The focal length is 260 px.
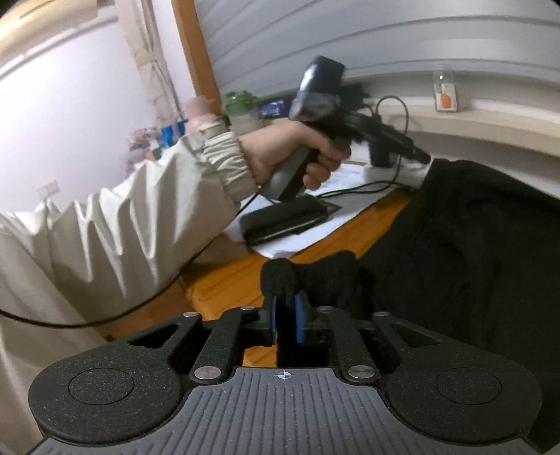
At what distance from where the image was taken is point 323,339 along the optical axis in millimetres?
86

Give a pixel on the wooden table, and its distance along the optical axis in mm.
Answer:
(228, 280), 299 mm

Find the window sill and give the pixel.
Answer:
(490, 116)

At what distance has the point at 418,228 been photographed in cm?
25.3

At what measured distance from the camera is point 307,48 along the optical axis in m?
0.515

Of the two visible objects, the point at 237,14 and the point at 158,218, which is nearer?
the point at 158,218

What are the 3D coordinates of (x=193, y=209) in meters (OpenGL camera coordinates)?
(-0.104, 0.031, -0.277)

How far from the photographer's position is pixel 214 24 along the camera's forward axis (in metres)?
0.722

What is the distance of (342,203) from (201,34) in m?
1.003

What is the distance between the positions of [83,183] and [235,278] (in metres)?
1.671

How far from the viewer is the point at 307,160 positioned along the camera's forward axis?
0.291m

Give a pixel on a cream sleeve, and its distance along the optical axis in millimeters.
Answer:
(139, 224), 268 millimeters

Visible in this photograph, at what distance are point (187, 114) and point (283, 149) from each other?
0.631 meters

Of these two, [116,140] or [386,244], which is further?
[116,140]

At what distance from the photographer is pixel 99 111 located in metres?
1.226

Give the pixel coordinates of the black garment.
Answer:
[461,252]

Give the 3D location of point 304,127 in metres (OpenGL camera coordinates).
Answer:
(0.019, 0.120, -0.269)

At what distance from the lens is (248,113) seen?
1.987 ft

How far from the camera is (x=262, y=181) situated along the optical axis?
0.307 m

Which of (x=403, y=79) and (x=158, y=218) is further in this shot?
(x=403, y=79)

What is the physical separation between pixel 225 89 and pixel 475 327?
1.060m
